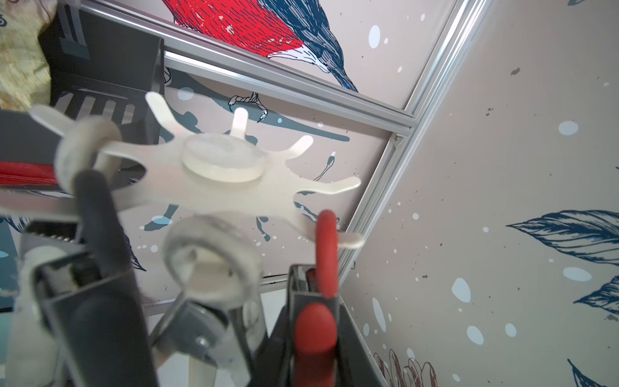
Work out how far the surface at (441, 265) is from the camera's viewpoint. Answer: Close to 0.386 metres.
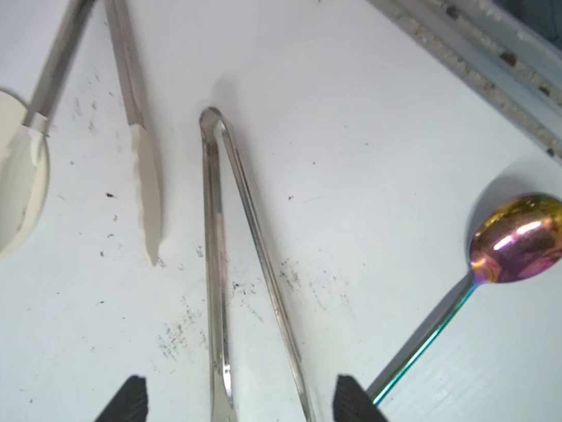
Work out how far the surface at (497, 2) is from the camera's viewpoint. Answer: Close to 0.271 metres.
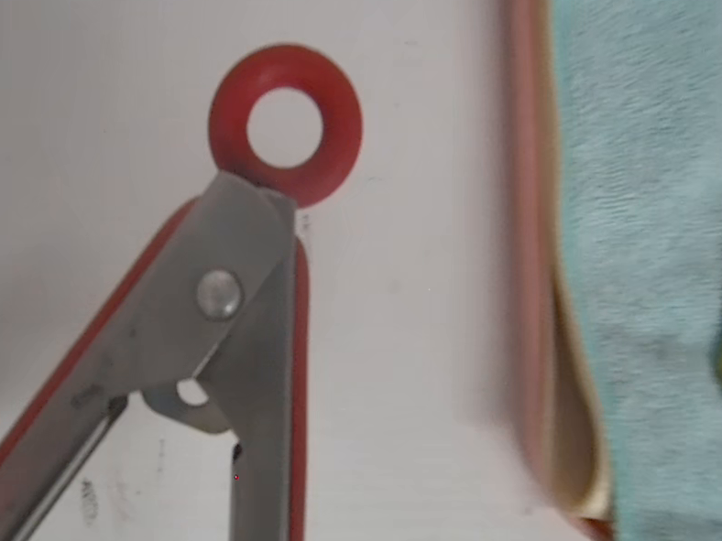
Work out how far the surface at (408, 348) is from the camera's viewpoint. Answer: Close to 0.182 metres.
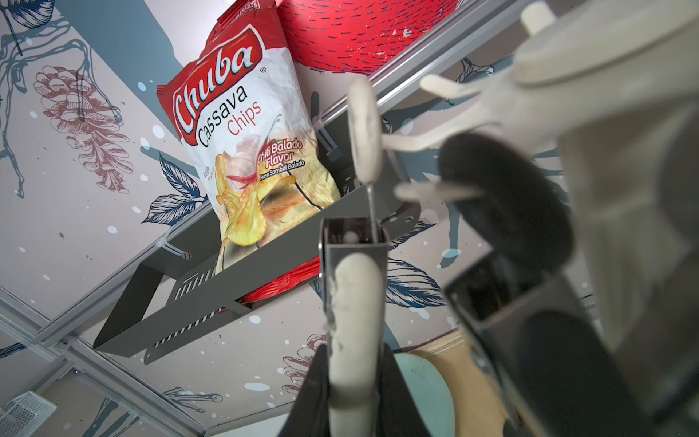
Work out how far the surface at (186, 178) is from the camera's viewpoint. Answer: Close to 0.388 metres.
